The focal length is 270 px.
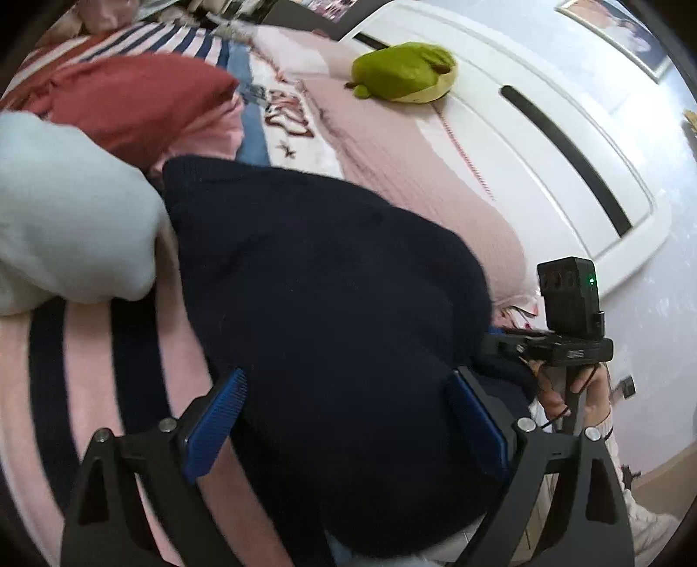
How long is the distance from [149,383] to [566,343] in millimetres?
309

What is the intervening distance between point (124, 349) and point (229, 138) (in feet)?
0.77

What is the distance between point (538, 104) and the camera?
452 mm

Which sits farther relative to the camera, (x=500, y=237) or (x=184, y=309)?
(x=500, y=237)

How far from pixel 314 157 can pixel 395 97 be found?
0.34m

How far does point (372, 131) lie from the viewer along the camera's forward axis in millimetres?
403

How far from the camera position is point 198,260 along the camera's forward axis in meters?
0.14

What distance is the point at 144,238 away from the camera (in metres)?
0.10

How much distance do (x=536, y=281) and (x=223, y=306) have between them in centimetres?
58.4

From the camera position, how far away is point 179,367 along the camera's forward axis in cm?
13.3

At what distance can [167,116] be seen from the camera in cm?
13.3

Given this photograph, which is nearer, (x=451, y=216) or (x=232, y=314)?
(x=232, y=314)

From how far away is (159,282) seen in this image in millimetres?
148

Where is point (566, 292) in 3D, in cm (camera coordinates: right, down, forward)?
(22.6, -0.1, 20.6)

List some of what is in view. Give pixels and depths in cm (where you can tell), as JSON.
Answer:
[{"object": "dark navy knit garment", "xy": [331, 305]}, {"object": "light blue garment", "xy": [70, 218]}, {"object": "pink ribbed pillow", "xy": [414, 175], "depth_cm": 35.7}, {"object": "green plush", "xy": [405, 72], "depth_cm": 44.0}, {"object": "white headboard", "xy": [545, 109]}]

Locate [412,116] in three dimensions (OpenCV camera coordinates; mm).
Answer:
(168, -456, 560)

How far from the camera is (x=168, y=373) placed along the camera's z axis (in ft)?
0.42
